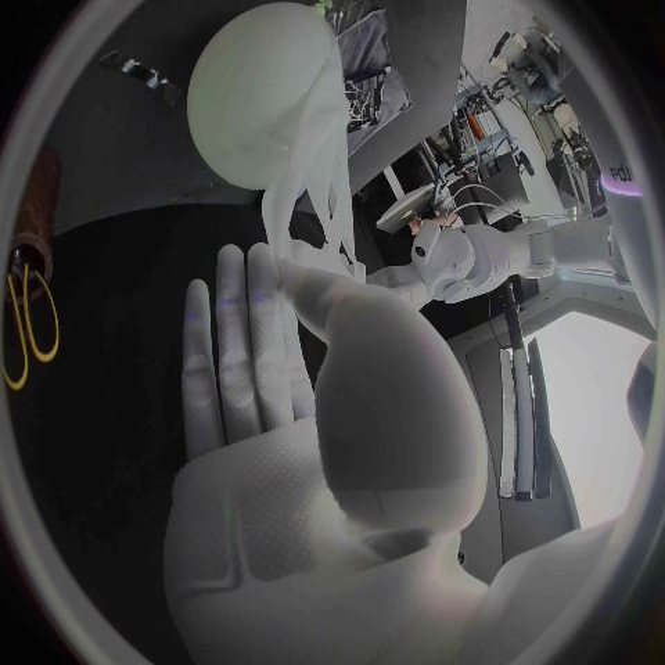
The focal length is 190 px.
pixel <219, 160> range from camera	136 mm.
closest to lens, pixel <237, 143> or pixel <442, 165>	Pixel <237, 143>.
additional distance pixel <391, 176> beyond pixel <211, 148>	1196 mm.
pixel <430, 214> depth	1778 mm.
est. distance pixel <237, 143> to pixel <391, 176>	1629 mm.
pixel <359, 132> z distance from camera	354 mm.
